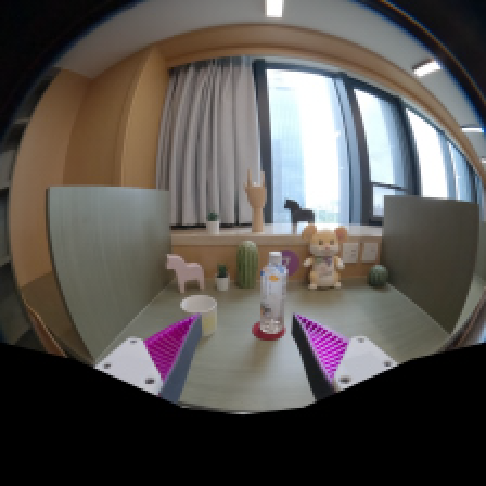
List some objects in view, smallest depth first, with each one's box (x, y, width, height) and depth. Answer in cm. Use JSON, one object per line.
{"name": "clear plastic bottle", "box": [260, 252, 29, 82], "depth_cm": 41.8}
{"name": "red round coaster", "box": [252, 321, 34, 20], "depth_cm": 47.1}
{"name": "white mug", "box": [180, 295, 37, 41], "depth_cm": 50.3}
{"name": "round green cactus", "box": [369, 265, 19, 21], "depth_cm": 64.0}
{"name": "pink horse figurine", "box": [167, 254, 37, 39], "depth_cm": 68.4}
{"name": "mouse plush toy", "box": [302, 223, 45, 66], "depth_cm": 69.3}
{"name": "green cactus decoration", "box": [236, 241, 22, 48], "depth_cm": 71.1}
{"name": "small potted plant", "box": [215, 263, 15, 28], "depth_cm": 71.8}
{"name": "purple round object", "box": [282, 250, 17, 26], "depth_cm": 79.3}
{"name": "small potted plant", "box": [206, 210, 13, 24], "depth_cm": 79.7}
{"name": "black horse figurine", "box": [284, 200, 31, 23], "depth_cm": 80.9}
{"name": "wooden hand model", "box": [245, 169, 22, 63], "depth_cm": 83.2}
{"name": "gray curtain", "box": [156, 56, 104, 170], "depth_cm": 97.6}

